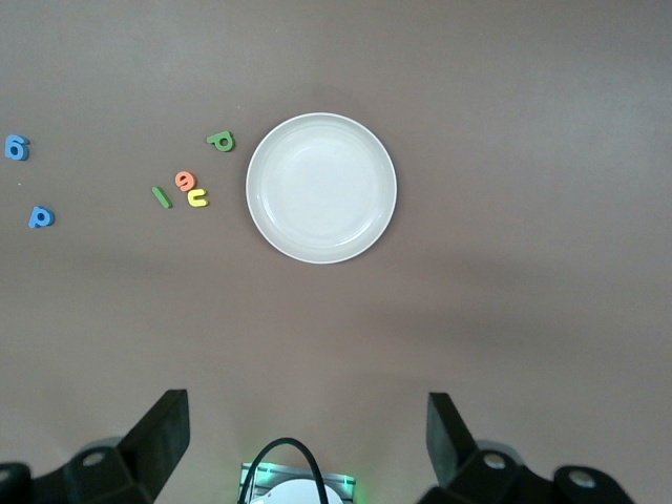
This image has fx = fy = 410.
<question>What's the camera's distance to the surface at <230, 384>?</question>
<answer>644 millimetres</answer>
<question>Now find how far the surface at <530, 375> is from the surface at <284, 247>.</question>
<answer>430 millimetres</answer>
<question>Could you estimate how far the surface at <150, 197> is from the camera?</question>
<answer>567 millimetres</answer>
<question>From this vantage point, how far off is the surface at <530, 375>?</question>
<answer>631 millimetres</answer>
<question>Could you tell me how far apart the surface at <150, 197> and the surface at <455, 248> really are?</question>
<answer>435 millimetres</answer>
<question>Need depth of the surface at <561, 166> from the camera.</question>
<answer>547 millimetres</answer>
